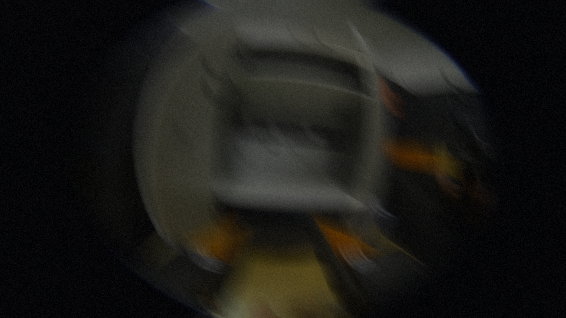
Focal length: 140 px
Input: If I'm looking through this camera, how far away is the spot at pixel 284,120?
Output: around 61.3 centimeters
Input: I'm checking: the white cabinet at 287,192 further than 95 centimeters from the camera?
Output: no
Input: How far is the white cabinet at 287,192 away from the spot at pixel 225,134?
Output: around 31.2 centimeters
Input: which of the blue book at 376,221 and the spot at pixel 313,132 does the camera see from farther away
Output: the spot at pixel 313,132
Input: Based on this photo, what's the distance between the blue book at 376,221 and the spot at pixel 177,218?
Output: around 55.6 centimeters
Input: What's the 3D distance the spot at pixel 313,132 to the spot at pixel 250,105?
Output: around 32.3 centimeters
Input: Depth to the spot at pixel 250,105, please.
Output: around 59.2 centimeters
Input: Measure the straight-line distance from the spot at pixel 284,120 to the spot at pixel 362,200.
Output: around 48.3 centimeters
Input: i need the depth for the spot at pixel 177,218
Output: around 16.8 centimeters
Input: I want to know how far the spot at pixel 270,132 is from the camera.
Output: around 62.0 centimeters
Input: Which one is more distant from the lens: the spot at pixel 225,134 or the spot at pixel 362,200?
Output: the spot at pixel 225,134
